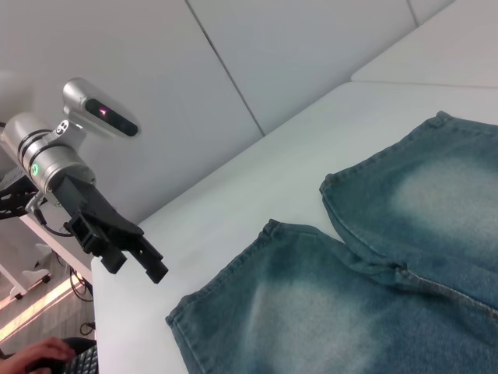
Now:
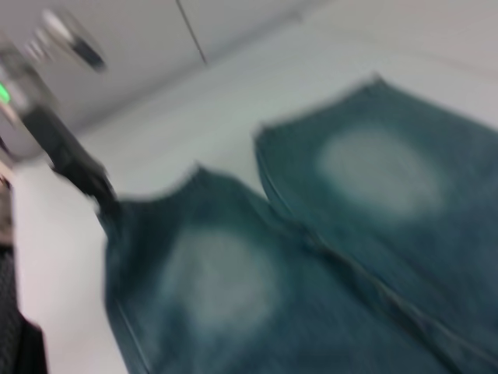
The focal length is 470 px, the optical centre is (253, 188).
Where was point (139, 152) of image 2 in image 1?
[208, 220]
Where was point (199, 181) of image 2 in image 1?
[273, 234]
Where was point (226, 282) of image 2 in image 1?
[314, 333]
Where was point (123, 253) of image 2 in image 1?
[202, 318]
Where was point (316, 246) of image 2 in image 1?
[408, 283]
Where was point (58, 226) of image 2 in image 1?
[136, 300]
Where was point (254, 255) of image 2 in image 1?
[340, 301]
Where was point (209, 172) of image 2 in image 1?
[280, 227]
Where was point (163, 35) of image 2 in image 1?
[220, 110]
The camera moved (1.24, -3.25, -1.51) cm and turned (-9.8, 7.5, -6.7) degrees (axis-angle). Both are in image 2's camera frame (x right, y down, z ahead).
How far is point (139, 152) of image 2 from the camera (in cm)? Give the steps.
Match in image 1: (208, 220)
Lens distortion: small
With the camera's turn undone = (208, 220) rotated by (9.8, -7.5, 6.7) degrees = (146, 130)
Disparity in y = 130 − 152 = -22 px
Pixels from centre = 130 − 188 = -58 px
Depth = (focal length × move down − pixels from centre × move ahead) ÷ disparity = (470 × (-3.25) − (-58) × (-1.51)) ÷ (-22) = (-1527.5 − 87.58) ÷ (-22) = -1615.08 ÷ (-22) = 73.4 cm
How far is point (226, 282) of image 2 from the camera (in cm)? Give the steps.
Match in image 1: (314, 333)
Lens distortion: small
With the camera's turn undone = (314, 333) rotated by (9.8, -7.5, 6.7) degrees = (239, 250)
Disparity in y = 250 − 282 = -32 px
Pixels from centre = 250 − 188 = 62 px
Depth = (focal length × move down − pixels from centre × move ahead) ÷ disparity = (470 × (-3.25) − 62 × (-1.51)) ÷ (-32) = (-1527.5 − (-93.62)) ÷ (-32) = -1433.88 ÷ (-32) = 44.8 cm
